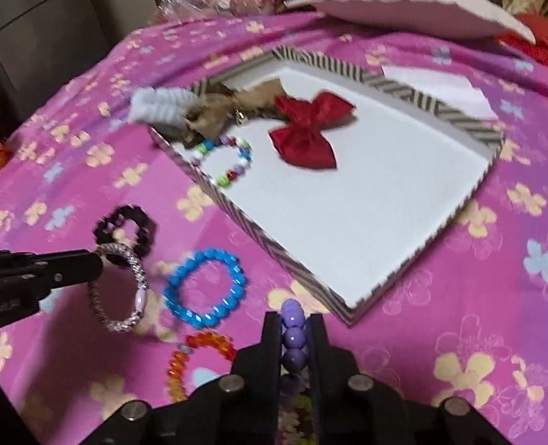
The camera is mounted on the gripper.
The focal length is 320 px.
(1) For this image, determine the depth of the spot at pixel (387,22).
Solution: About 45.7 cm from the camera.
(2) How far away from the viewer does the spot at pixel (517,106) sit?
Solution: Somewhere near 31.8 cm.
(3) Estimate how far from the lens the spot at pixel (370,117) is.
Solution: Its depth is about 31.9 cm.
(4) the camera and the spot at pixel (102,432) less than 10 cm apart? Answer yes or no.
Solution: yes
